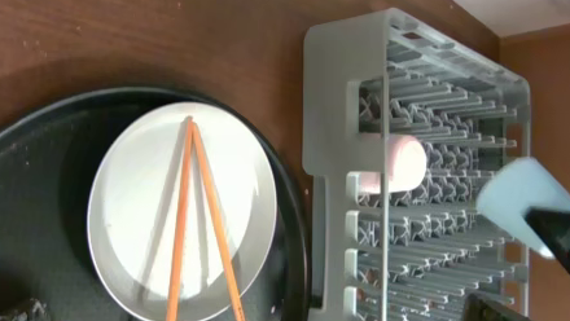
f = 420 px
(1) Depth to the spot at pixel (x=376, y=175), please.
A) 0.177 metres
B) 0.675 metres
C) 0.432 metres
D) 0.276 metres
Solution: C
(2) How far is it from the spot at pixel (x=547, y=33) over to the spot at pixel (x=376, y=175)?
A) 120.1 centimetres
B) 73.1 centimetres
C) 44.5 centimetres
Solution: B
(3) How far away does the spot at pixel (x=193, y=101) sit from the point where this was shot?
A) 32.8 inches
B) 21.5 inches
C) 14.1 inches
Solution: C
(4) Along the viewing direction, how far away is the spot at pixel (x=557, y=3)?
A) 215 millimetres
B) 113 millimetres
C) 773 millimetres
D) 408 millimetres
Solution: C
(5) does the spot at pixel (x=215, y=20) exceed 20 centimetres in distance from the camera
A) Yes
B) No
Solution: A
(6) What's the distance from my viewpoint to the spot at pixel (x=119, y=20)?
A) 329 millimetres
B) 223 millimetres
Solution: A
